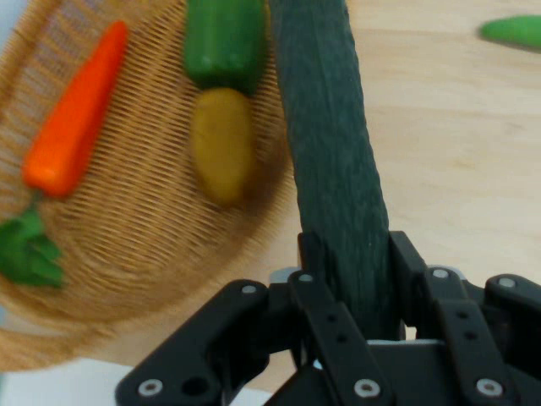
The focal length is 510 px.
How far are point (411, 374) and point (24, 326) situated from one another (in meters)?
0.37

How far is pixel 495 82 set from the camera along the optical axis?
16.39 inches

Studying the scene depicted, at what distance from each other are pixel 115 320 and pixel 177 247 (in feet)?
0.26

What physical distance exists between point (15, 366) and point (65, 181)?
0.14m

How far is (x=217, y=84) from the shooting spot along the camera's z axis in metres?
0.41

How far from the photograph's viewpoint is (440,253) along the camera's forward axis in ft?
1.24

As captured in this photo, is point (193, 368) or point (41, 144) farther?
point (41, 144)

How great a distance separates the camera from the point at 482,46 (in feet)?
1.41

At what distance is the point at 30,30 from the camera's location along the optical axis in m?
0.42

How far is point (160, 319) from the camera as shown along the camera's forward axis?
0.34m

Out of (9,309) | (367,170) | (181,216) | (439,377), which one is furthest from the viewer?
(181,216)

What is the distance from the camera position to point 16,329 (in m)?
0.40

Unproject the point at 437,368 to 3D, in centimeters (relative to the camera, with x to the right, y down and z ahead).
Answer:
(3.5, 3.5, 10.9)

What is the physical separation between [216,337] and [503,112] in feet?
1.19

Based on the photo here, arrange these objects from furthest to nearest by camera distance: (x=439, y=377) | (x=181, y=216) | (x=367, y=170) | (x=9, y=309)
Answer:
1. (x=181, y=216)
2. (x=9, y=309)
3. (x=367, y=170)
4. (x=439, y=377)

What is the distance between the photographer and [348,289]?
0.17m

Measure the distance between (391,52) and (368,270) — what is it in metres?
0.31

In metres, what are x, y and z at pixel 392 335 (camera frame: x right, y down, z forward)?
(0.041, 0.045, 0.172)

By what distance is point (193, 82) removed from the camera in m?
0.41

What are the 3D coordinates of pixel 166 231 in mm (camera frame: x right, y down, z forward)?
(-85, 23, 414)

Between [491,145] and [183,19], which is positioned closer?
[491,145]

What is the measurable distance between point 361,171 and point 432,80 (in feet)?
0.89

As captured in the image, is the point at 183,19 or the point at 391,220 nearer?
the point at 391,220
